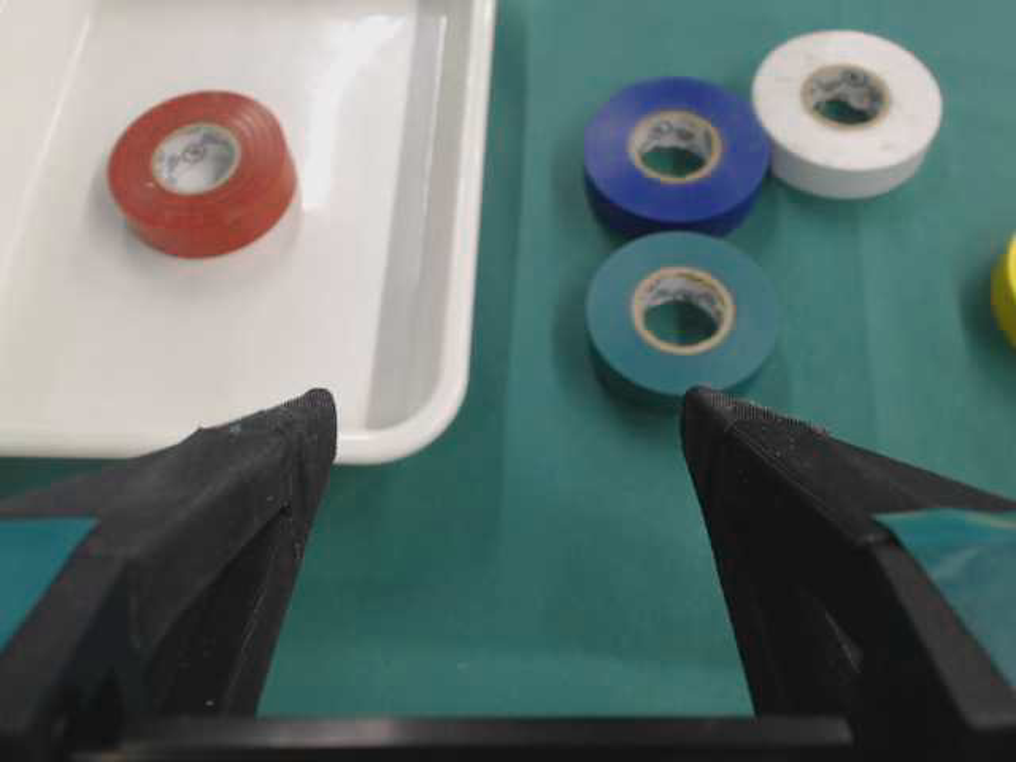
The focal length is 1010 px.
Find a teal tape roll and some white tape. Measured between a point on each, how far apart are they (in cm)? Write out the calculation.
Teal tape roll: at (661, 269), depth ≈ 38.8 cm
White tape: at (848, 107), depth ≈ 44.2 cm
Difference across the image ≈ 11.8 cm
Depth difference = 44.2 - 38.8 = 5.4 cm
Distance = √(difference across the image² + depth difference²) = √(11.8² + 5.4²) = 13.0 cm
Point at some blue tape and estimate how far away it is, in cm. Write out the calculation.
Position in the image: (632, 199)
Opposite edges: (584, 158), (769, 155)
Span in the image = √((769 - 584)² + (158 - 155)²) = 185 px
True span ≈ 7.4 cm
Depth = focal length · true span / span in the image = 1010 · 7.4 / 185 = 40.4 cm
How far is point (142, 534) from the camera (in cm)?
9.7
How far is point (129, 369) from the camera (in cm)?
39.7
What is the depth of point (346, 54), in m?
0.473
